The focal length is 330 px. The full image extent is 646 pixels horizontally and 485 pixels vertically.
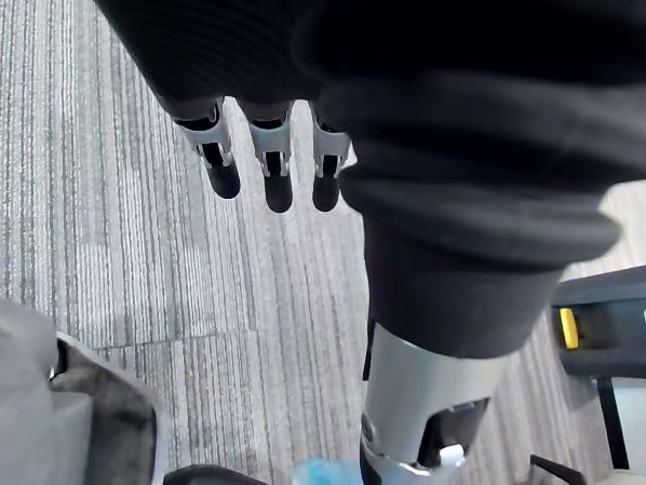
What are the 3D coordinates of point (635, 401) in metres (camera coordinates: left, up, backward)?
(-0.961, -0.488, -0.934)

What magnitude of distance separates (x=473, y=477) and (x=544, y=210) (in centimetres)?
69.9

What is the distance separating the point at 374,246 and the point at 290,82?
0.119ft

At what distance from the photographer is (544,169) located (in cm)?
4.9

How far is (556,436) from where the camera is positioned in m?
0.696

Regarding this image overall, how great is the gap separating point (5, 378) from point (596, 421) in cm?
115.2

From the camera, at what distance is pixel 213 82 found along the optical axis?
74 millimetres

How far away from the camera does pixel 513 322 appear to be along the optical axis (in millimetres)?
61

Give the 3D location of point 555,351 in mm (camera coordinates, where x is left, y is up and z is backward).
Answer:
(-567, -266, -761)

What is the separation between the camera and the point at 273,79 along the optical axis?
0.067 metres

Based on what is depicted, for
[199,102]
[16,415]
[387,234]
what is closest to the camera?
[387,234]

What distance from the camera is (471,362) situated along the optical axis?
0.201ft

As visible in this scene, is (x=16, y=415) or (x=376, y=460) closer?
(x=376, y=460)

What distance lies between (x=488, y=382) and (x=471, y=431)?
0.016m

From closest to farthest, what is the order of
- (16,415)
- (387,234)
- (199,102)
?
(387,234), (199,102), (16,415)

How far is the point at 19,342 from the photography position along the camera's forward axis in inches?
5.96

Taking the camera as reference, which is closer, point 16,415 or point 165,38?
point 165,38

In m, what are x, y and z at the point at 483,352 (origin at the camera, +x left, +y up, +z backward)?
(-0.031, -0.021, -0.061)

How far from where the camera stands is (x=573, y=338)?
2.675ft

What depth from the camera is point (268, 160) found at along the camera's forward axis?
0.162m

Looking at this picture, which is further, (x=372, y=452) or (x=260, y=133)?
(x=260, y=133)

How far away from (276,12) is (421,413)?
80 mm

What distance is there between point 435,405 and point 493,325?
21mm
